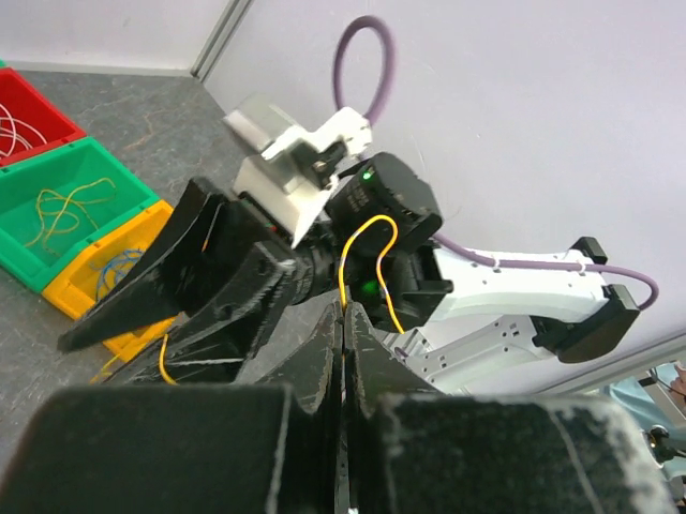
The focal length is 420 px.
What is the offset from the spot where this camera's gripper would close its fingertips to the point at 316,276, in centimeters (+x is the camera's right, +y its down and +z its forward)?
(-2.0, -0.7, 13.5)

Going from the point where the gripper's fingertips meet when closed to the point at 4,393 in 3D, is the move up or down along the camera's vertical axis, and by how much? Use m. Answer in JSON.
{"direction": "down", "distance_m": 0.115}

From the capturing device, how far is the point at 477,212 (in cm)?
79.5

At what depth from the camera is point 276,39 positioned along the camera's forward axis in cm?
86.0

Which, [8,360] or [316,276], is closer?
[316,276]

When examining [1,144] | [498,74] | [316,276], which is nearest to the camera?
[316,276]

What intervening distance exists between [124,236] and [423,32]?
1.945 ft

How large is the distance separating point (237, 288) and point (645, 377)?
95.1 cm

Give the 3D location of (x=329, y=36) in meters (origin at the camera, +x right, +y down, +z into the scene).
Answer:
(-0.039, -0.430, 0.811)

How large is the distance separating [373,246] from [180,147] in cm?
61.1

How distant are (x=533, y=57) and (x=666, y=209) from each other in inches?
12.68

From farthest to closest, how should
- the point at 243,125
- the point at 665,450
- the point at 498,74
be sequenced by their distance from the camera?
the point at 665,450
the point at 498,74
the point at 243,125

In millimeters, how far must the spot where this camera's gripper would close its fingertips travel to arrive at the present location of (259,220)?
110

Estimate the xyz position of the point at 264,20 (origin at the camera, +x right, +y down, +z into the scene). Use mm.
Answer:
(-176, -490, 860)

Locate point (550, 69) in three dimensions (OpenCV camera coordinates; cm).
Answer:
(32.3, -30.4, 66.9)

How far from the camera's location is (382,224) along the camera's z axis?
0.279 m

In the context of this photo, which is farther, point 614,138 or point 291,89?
point 291,89

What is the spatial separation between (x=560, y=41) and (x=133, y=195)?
677 mm

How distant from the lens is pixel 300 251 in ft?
0.905

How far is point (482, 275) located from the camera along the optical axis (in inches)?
14.77

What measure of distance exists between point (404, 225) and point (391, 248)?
0.090 feet

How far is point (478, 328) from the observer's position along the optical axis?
88.3 cm

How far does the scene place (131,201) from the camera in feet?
1.863

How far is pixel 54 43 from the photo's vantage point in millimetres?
672

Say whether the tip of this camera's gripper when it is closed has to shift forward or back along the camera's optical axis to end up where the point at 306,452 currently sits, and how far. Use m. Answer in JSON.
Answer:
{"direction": "back", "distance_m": 0.100}

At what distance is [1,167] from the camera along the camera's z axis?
1.473ft

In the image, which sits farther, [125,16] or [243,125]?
[125,16]
